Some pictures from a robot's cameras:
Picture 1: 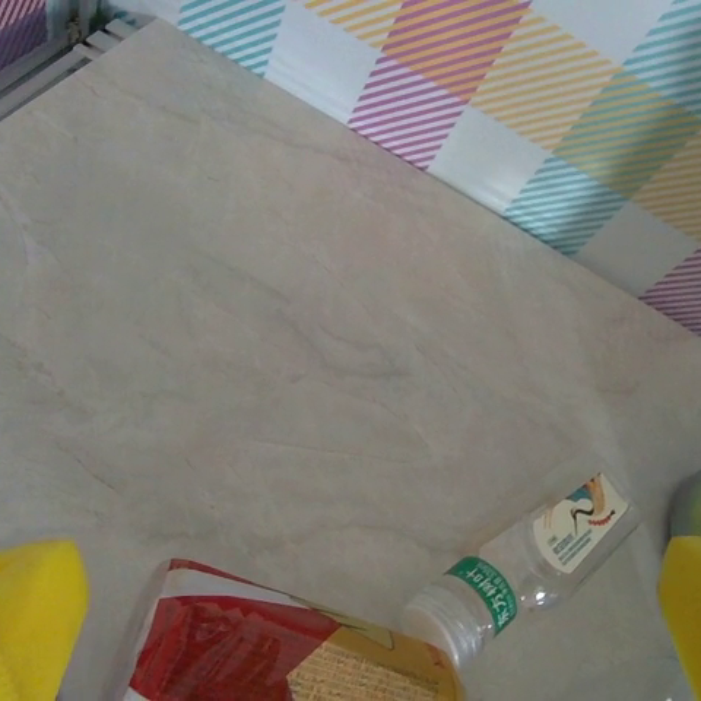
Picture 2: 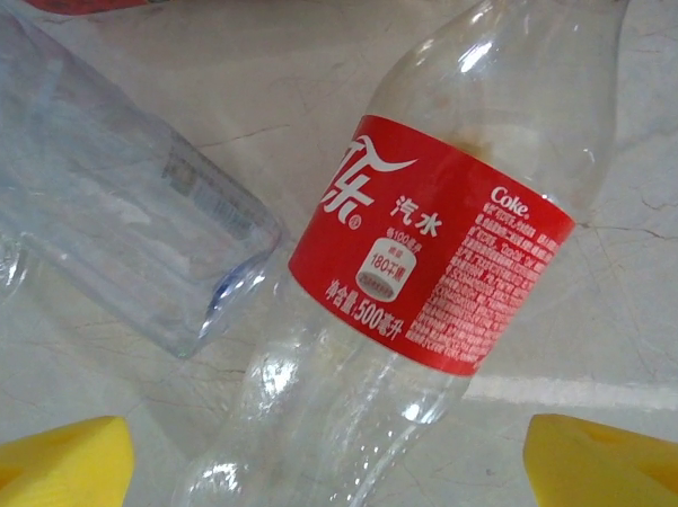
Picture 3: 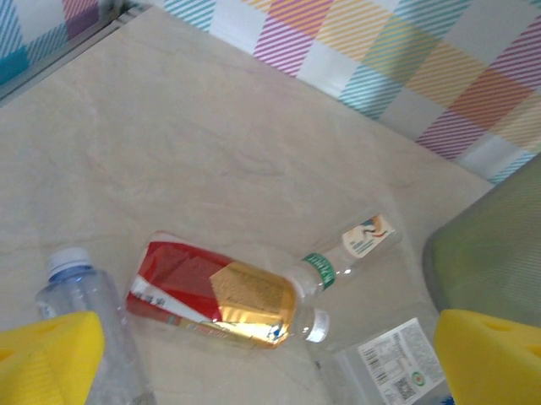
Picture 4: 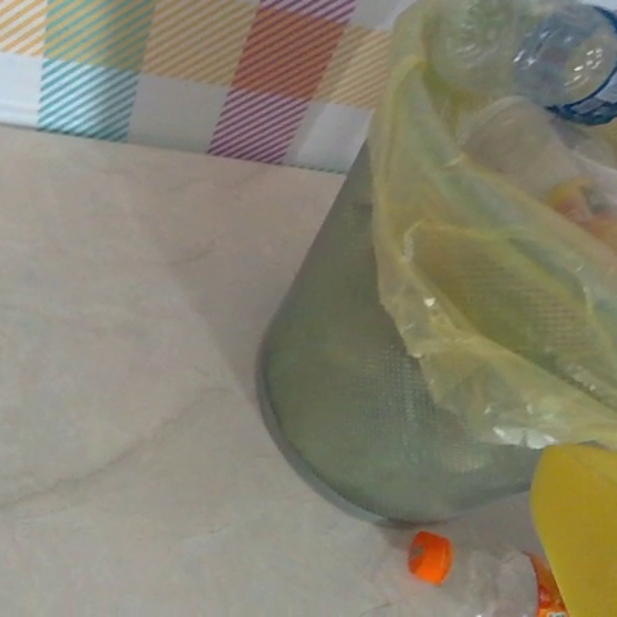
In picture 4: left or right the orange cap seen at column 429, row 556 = right
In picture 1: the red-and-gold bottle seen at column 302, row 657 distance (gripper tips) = 15.8 centimetres
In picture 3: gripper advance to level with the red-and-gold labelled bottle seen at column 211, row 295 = 14.1 centimetres
